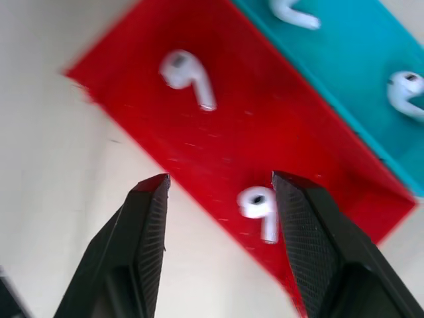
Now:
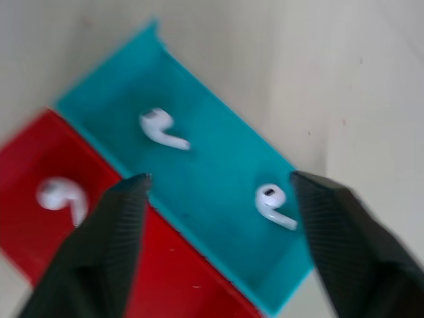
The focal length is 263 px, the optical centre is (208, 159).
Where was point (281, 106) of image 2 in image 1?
out of view
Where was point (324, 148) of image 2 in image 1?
out of view
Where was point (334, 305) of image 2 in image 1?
on the gripper
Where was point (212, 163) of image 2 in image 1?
[341, 46]
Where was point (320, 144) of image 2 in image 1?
out of view
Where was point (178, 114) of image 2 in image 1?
out of view
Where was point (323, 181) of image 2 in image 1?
on the gripper
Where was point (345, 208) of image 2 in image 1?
on the gripper
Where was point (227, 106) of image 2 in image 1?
out of view
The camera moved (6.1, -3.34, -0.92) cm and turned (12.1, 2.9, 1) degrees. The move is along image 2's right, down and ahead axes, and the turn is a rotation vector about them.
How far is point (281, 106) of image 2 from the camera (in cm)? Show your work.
In image 1: out of view, so can't triangulate
Depth ≈ 18.0 cm
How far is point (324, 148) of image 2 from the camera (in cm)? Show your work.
In image 1: out of view, so can't triangulate
Depth ≈ 17.7 cm
